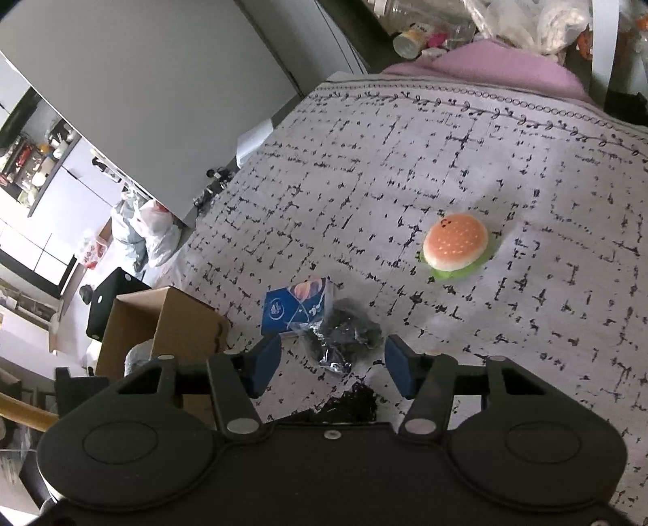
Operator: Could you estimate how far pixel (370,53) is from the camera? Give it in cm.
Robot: Around 51.4 centimeters.
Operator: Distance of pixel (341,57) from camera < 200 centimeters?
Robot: Yes
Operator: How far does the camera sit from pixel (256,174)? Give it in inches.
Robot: 17.7 inches or so.
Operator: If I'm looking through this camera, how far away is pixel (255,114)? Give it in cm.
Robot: I'd estimate 133.9 centimeters.
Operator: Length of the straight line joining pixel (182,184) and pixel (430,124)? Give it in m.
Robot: About 1.239 meters apart.
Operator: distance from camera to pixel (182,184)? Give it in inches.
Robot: 48.9 inches from the camera.
